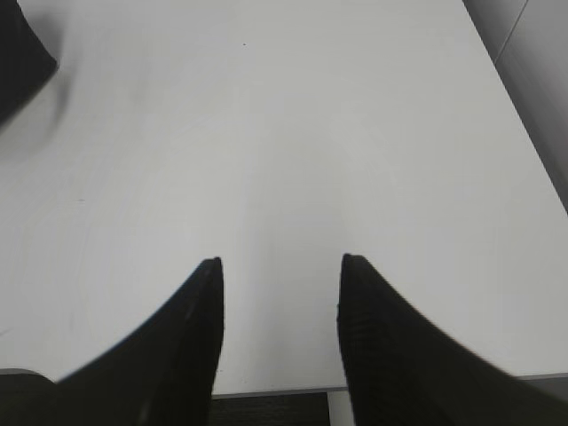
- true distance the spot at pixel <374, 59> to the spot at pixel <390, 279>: 11 inches
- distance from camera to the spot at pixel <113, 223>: 15 inches
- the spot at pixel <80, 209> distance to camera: 15 inches
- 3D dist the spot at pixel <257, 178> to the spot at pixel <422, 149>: 6 inches
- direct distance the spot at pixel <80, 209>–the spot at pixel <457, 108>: 15 inches
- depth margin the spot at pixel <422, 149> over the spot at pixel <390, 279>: 3 inches
